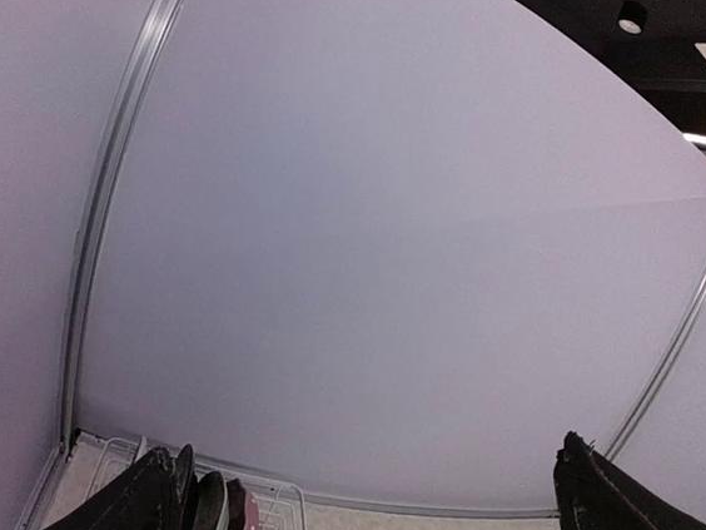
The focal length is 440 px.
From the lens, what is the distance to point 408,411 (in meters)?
0.750

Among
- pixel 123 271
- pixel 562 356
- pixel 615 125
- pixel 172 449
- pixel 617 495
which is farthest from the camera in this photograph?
pixel 562 356

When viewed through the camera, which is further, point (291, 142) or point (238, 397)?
point (238, 397)

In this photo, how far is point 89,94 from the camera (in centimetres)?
38.3

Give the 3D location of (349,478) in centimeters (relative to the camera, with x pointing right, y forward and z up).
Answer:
(-0.7, 78.4, -40.8)

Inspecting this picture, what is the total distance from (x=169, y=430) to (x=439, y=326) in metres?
0.493

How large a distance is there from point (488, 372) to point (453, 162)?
38.3cm

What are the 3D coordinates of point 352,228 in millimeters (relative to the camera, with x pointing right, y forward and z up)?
(-1, 618, 51)

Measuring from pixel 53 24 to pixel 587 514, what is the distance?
15.86 inches

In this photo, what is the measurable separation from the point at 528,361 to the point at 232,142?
62.9 cm

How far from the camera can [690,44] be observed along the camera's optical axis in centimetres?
184.9

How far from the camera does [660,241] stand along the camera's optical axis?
0.736 meters

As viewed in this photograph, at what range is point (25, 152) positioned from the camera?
0.294 meters

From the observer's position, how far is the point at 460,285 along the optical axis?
2.230 feet

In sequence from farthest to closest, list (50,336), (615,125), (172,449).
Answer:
(172,449)
(615,125)
(50,336)

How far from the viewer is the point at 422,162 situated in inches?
23.69

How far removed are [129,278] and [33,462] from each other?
340 mm

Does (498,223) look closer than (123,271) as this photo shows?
No

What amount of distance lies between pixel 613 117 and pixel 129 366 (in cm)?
89.3

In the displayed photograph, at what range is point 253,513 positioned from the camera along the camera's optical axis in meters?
0.465

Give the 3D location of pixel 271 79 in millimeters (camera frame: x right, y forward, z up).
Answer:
(-106, 529, 237)

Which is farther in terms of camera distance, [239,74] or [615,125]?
[615,125]

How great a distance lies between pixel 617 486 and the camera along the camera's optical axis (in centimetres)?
6.7
